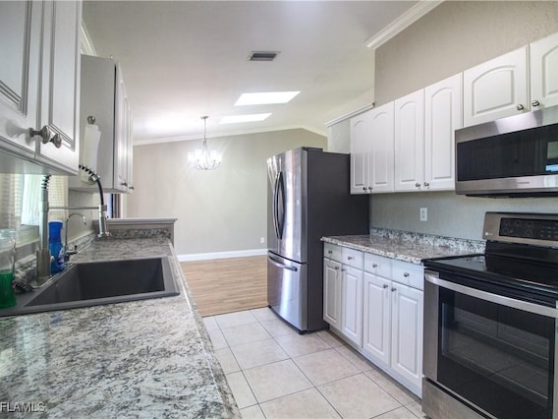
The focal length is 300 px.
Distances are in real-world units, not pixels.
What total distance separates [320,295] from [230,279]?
2.39m

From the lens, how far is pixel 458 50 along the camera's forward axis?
2255mm

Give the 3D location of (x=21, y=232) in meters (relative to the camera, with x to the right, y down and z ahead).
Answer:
(-1.13, 0.10, 1.39)

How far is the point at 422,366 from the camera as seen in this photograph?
5.77 feet

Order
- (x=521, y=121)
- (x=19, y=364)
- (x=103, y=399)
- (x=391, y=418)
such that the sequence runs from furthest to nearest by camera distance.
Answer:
(x=391, y=418) > (x=521, y=121) > (x=19, y=364) > (x=103, y=399)

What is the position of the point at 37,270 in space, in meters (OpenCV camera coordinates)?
(-0.97, 0.25, 1.27)

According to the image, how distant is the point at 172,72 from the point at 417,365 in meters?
3.27

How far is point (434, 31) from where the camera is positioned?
2450 mm

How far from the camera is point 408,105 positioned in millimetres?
2252

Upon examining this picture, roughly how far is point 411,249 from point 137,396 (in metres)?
1.96

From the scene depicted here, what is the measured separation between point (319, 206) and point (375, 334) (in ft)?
3.98

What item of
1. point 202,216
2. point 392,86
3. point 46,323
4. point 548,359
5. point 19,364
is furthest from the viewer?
point 202,216

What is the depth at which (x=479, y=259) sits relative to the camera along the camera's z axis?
1725 mm

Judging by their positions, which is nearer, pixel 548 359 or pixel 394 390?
pixel 548 359

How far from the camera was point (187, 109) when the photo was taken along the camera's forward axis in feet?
14.6

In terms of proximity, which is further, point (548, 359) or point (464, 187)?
point (464, 187)

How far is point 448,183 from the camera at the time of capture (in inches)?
77.0

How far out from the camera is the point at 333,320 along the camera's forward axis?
9.07ft

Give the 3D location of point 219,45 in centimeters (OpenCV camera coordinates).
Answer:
(-52, -143, 268)

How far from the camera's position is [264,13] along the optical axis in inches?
90.4

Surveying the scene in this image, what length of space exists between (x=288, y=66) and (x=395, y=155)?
171cm

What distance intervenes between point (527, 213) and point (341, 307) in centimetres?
154

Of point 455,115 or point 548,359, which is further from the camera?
point 455,115
